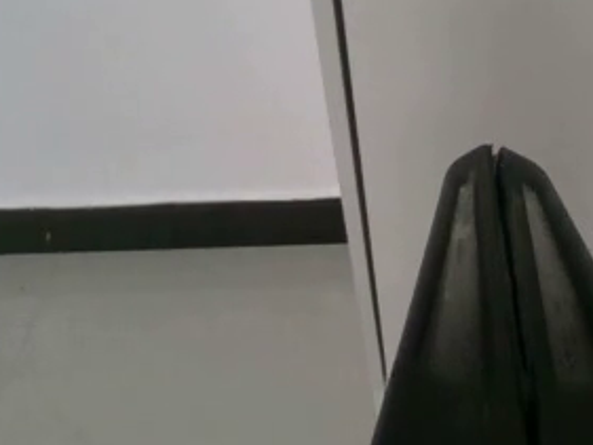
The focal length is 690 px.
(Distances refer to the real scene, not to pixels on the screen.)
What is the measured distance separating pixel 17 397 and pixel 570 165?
1.863 feet

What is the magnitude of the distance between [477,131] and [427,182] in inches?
1.46

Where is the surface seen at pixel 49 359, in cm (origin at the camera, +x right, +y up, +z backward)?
(-22.6, -12.8, -71.4)

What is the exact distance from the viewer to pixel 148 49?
1.977ft

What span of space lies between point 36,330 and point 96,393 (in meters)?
0.103

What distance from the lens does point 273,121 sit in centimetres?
64.0

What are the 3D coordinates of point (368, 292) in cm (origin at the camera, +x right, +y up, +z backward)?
(4.0, -3.8, -38.6)

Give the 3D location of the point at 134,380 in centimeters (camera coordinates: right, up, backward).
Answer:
(-14.4, -14.4, -68.3)

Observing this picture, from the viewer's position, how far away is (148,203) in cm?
73.2

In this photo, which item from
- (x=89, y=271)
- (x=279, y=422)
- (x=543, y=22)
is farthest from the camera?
(x=89, y=271)

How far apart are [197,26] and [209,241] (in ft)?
0.816

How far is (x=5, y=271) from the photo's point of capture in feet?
2.610

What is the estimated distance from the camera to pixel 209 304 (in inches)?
28.42

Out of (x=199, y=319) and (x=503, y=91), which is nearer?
(x=503, y=91)

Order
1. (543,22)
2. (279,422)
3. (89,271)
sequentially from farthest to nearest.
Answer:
(89,271) → (279,422) → (543,22)

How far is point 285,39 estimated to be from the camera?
1.891 feet

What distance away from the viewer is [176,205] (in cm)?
72.6

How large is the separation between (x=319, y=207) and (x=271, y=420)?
0.208 meters

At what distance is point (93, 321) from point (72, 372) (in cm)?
5.4

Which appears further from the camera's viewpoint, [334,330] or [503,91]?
[334,330]

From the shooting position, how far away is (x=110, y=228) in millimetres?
756

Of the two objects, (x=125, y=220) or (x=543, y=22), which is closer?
(x=543, y=22)

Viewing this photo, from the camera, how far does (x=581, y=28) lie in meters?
0.255
